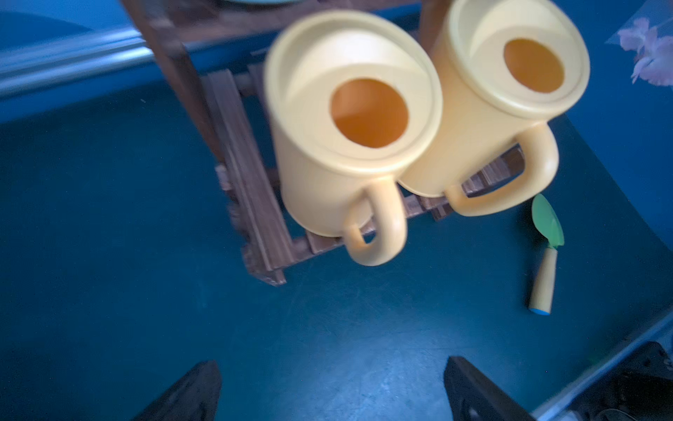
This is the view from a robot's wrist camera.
Checking: how far is the green-and-yellow toy shovel @ [545, 234] from my camera right now, in inches? Leave out the unit. -> 15.7
Compute the norm of the vector from the spot at [101, 53] to the green-and-yellow toy shovel @ [545, 234]. Give it in inches. Leave out the unit. -> 28.9
Checking: how far is the spot at [101, 53] from my camera right now, in inches? Leave out the unit. -> 13.2
Not the pixel distance, the real one: how far is the spot at [64, 70] from the spot at [454, 285], in inches? Leave out the unit. -> 25.2
how far is it the spot at [351, 360] to the spot at [609, 371]
Give it in inches. Leave out the unit. -> 16.6
Estimate, in the real 3D scene, the distance from the spot at [421, 274] to the spot at [123, 207]. Give it in inches. Leave out the unit. -> 17.7
